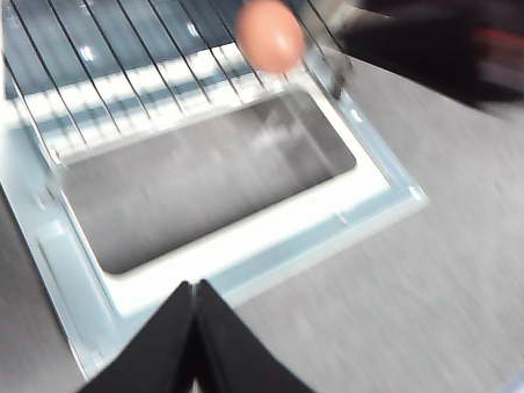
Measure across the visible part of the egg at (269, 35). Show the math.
Physical size ≈ 4.3 cm
Endpoints: (242, 52), (296, 19)
Apparent size = √((296 - 242)² + (52 - 19)²) = 63 px
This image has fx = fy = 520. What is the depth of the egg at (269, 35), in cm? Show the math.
Distance from the camera = focal length × physical size / apparent size = 520 × 4.3 / 63 = 35.5 cm
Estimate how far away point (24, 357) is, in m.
0.320
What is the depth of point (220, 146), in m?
0.444
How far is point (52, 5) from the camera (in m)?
0.440
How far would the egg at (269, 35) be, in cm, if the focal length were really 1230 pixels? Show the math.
Distance from the camera = focal length × physical size / apparent size = 1230 × 4.3 / 63 = 84.0 cm
